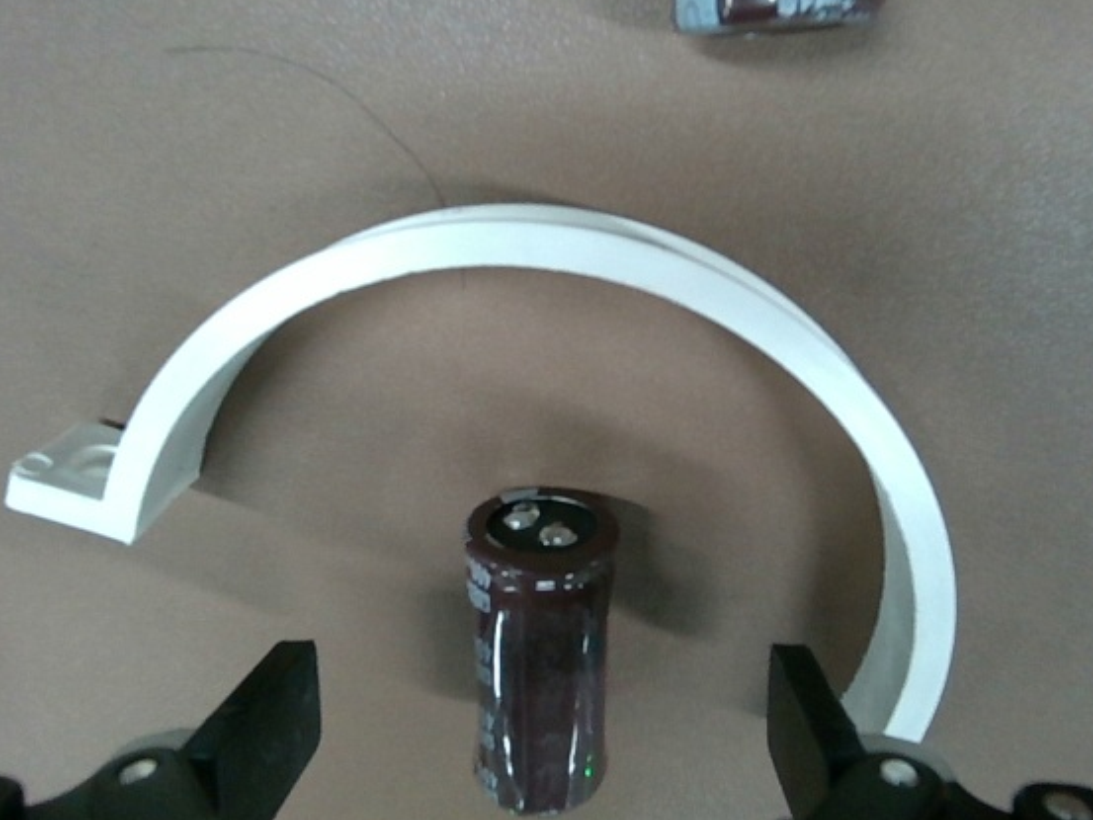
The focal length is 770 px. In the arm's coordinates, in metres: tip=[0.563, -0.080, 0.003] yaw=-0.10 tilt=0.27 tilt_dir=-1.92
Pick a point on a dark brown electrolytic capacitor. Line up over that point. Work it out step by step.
Dark brown electrolytic capacitor: at (540, 655)
Where the gripper would land: (543, 685)
Error right in the picture ≈ 0.003 m
Error up in the picture ≈ 0.020 m
Picture right, in the arm's axes = (cos(yaw), sin(yaw)) = (cos(-0.10), sin(-0.10)) = (0.995, -0.100)
Picture up, in the arm's axes = (-sin(yaw), cos(yaw)) = (0.100, 0.995)
Move = error right × picture right + error up × picture up = 0.003 × (0.995, -0.100) + 0.020 × (0.100, 0.995) = (0.005, 0.020) m
Goal = tip + move = (0.563, -0.080) + (0.005, 0.020) = (0.568, -0.060) m
Length of the move = √(0.005² + 0.020²) = 0.021 m
Lined up before moving (within 0.02 m)? 0.021 ≥ 0.02, so no
